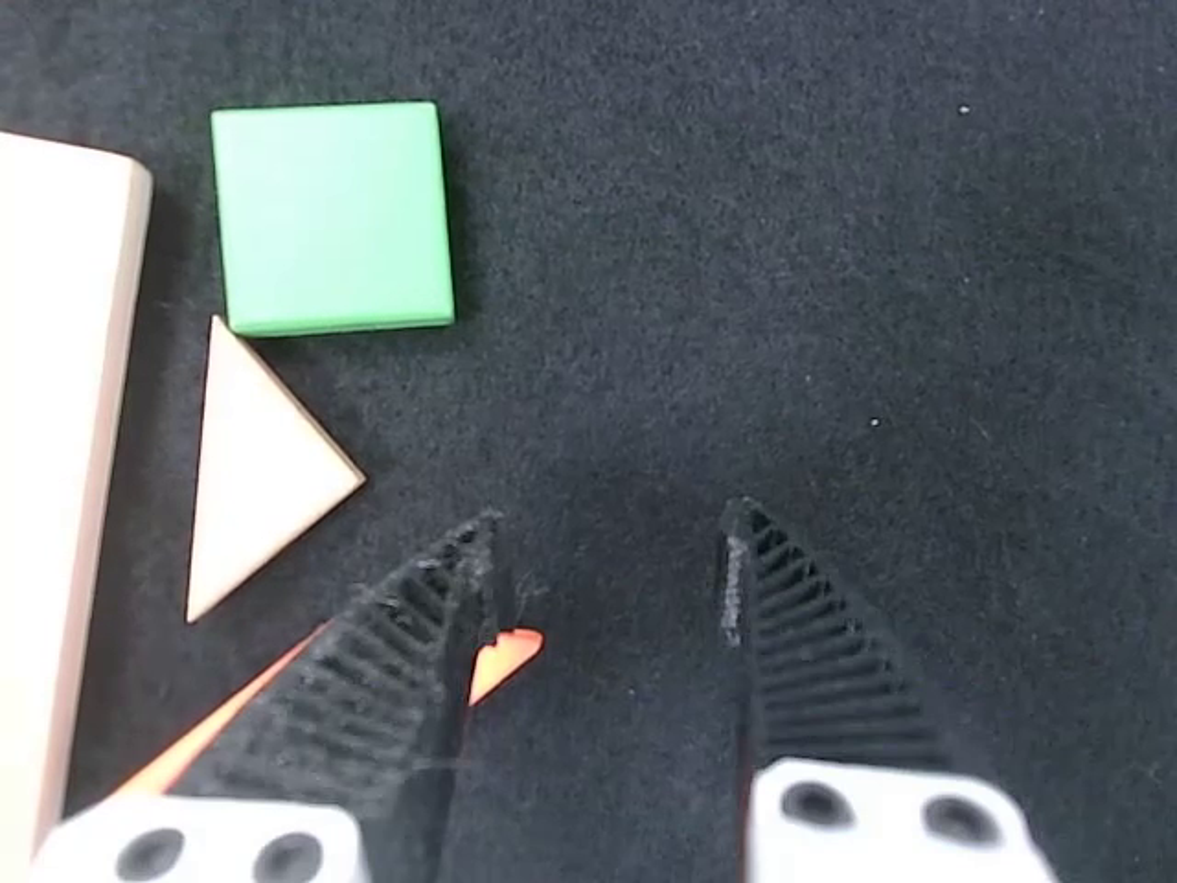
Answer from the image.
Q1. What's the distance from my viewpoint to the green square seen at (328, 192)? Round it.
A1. Roughly 5 inches from the viewpoint.

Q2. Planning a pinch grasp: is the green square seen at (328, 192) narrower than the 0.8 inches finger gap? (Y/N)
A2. N

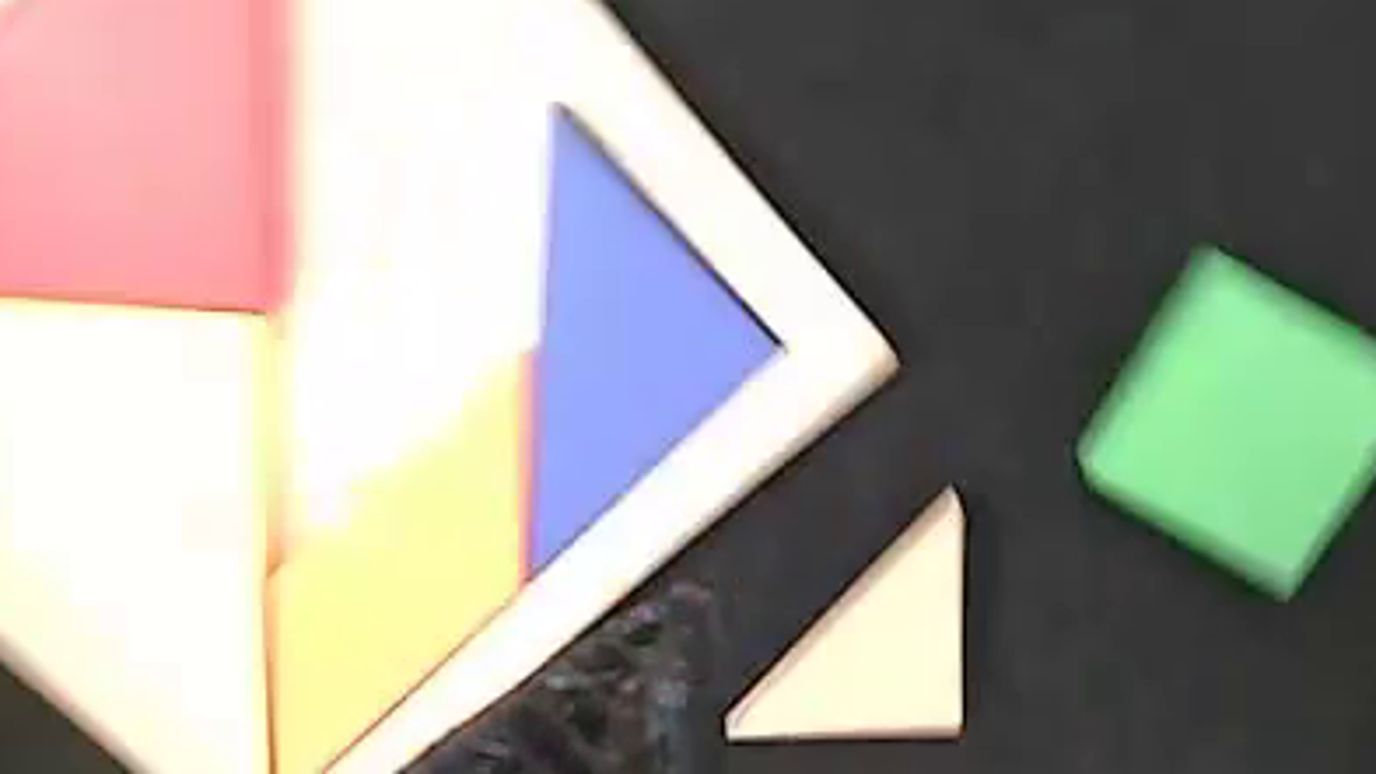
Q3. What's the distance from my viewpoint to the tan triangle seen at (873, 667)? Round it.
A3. Roughly 10 inches from the viewpoint.

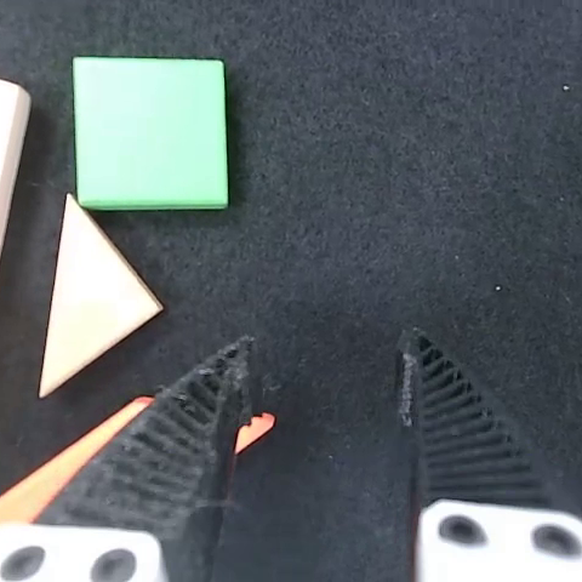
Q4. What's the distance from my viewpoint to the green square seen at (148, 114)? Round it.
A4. Roughly 5 inches from the viewpoint.

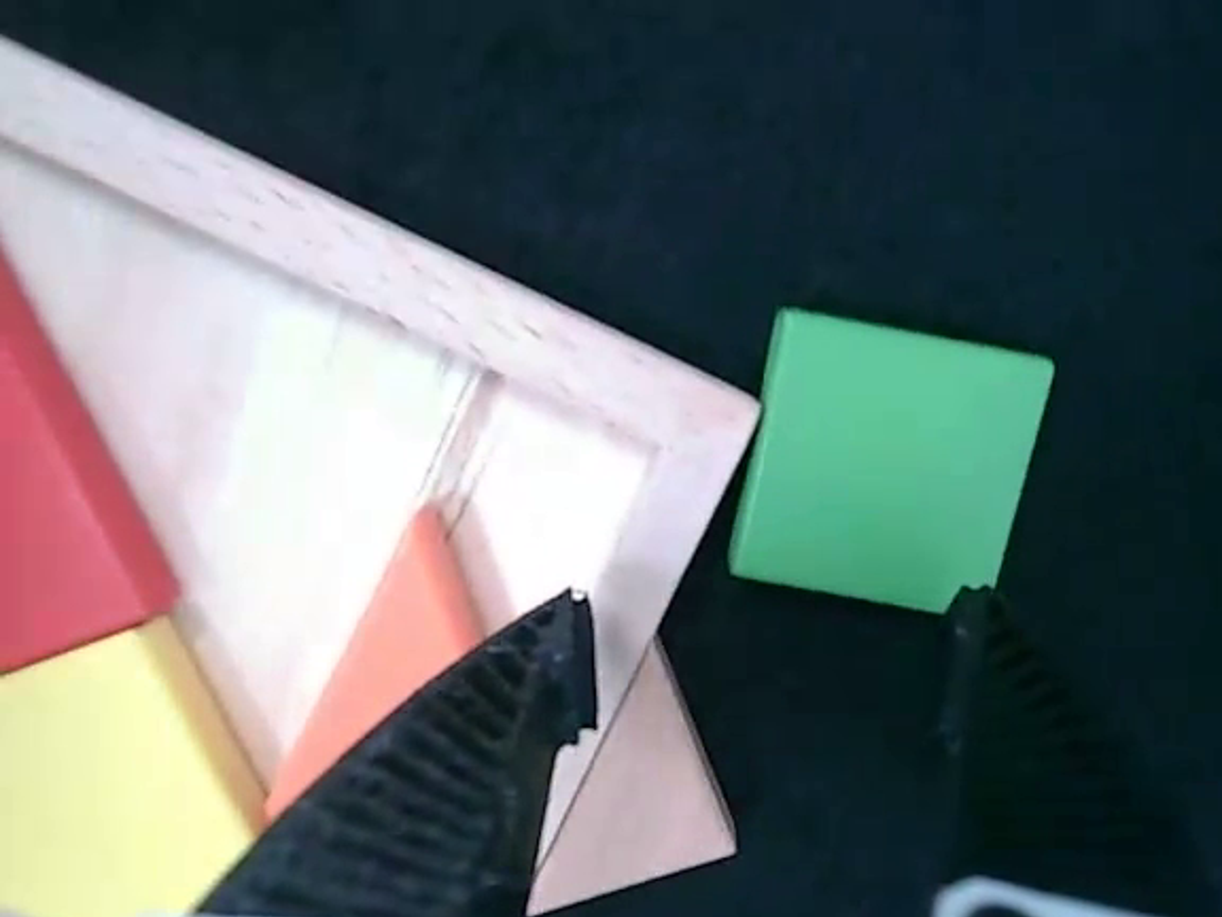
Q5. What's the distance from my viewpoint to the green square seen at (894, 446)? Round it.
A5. Roughly 5 inches from the viewpoint.

